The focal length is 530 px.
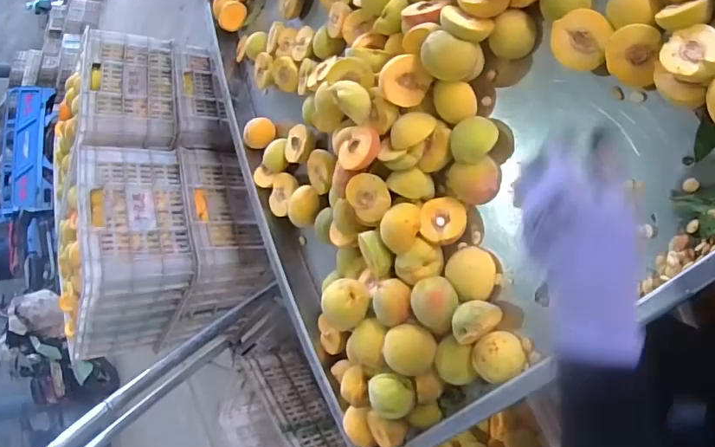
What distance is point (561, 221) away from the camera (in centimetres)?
32.4

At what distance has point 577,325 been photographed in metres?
0.31

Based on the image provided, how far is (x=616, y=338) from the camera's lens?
0.30 meters

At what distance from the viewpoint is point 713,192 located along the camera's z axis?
1.296 feet

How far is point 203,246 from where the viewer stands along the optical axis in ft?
3.87

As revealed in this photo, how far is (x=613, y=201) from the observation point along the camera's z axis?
312 mm

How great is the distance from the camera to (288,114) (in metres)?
0.97

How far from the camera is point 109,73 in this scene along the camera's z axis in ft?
4.07
